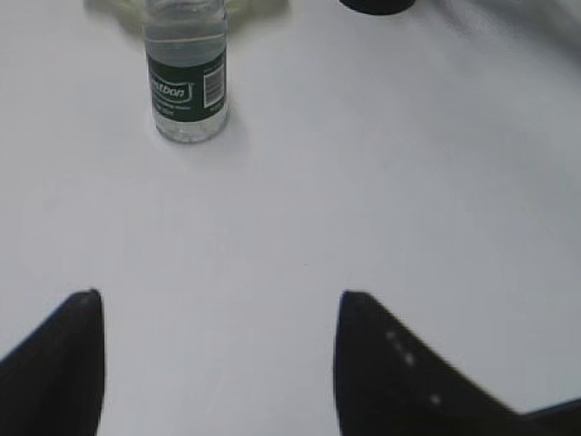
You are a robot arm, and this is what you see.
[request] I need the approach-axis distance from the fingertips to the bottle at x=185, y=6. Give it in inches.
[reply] about 12.0 inches
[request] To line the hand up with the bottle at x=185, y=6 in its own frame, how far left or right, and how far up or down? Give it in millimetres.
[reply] left 16 millimetres, then up 29 millimetres
